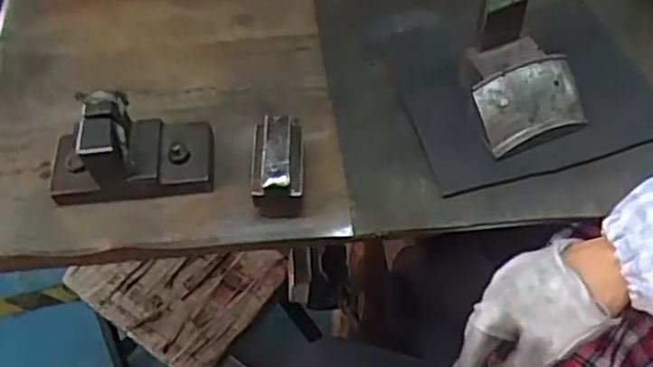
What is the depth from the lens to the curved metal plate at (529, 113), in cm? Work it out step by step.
Edges: (482, 123), (577, 88)
Physical size parallel to the image plane ≈ 8.4 cm
Size in pixels = √((577 − 482)² + (123 − 88)²) = 101 px
Focal length ≈ 680 px
Depth = focal length × physical size ÷ size in pixels = 680 × 8.4 ÷ 101 = 56.6 cm
